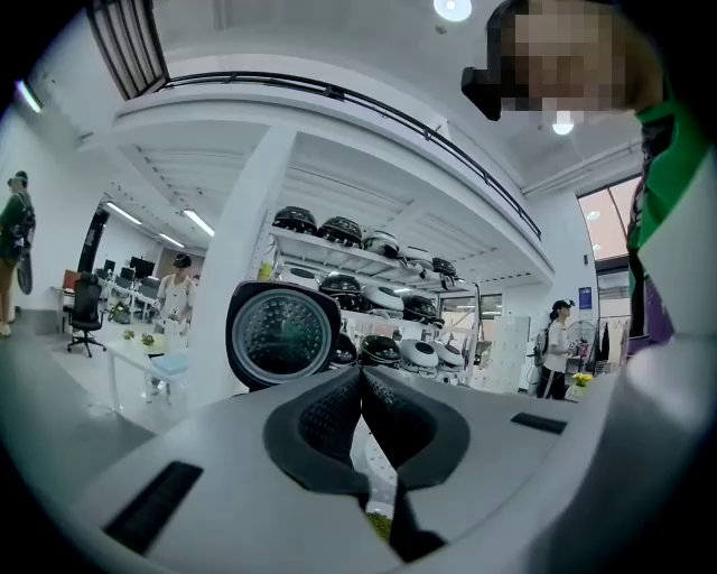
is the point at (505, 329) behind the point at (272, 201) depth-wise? yep
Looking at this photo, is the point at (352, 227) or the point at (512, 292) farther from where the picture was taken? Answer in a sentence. Seen from the camera, of the point at (352, 227) and the point at (512, 292) the further one is the point at (512, 292).
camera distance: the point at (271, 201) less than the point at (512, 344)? yep
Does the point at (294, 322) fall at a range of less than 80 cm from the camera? yep
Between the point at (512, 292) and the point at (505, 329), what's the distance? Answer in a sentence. The distance of the point at (512, 292) from the point at (505, 329) is about 105.7 cm.
